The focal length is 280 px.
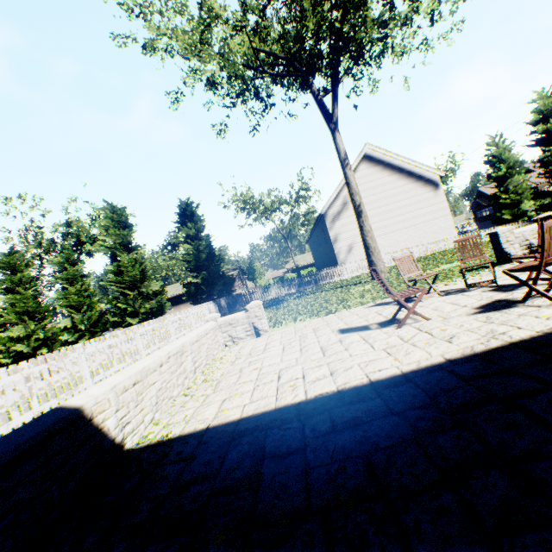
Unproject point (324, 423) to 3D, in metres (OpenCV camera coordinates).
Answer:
(0.46, 1.39, 2.61)

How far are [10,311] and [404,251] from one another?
3530cm

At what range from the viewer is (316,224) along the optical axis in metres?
28.4

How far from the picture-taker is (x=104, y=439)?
3029 millimetres

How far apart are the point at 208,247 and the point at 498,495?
2700 cm

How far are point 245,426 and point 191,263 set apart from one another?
25.2m

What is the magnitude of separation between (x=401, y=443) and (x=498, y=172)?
36.5 meters

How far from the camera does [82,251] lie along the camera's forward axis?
44500 millimetres

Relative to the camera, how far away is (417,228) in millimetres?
23500

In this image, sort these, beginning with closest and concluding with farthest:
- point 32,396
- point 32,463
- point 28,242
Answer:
point 32,463, point 32,396, point 28,242

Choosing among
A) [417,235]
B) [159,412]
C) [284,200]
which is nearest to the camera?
[159,412]

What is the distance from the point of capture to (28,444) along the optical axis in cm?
225

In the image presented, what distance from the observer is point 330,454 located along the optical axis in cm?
214

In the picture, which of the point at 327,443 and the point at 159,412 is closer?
the point at 327,443

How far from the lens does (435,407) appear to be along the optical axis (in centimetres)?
234

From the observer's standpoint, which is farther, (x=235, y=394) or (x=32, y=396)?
(x=32, y=396)

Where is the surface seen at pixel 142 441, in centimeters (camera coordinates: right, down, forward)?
(-162, 201, 335)

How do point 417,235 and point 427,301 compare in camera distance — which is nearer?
point 427,301

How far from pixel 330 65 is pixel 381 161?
12398 mm

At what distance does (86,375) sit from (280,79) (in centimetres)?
2162

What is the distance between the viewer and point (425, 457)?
1.84m

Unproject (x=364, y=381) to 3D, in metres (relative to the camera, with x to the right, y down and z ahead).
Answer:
(1.03, 1.23, 3.21)

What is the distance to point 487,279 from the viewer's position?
6102 millimetres
